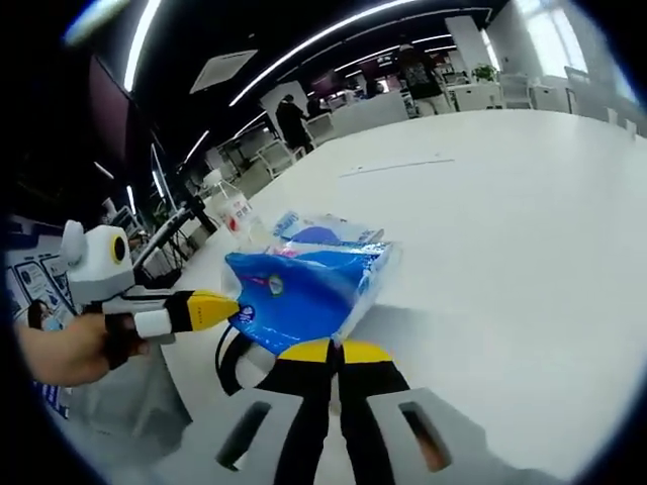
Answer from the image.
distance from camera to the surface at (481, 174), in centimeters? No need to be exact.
Maybe 28 cm.
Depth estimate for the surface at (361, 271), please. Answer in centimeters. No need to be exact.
Close to 12 cm.
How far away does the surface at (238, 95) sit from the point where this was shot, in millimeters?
Its depth is about 3804 mm.
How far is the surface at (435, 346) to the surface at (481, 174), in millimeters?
roughly 296 mm
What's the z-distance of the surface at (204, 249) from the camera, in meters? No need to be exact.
I'd estimate 0.62 m.
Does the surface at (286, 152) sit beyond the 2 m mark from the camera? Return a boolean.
true
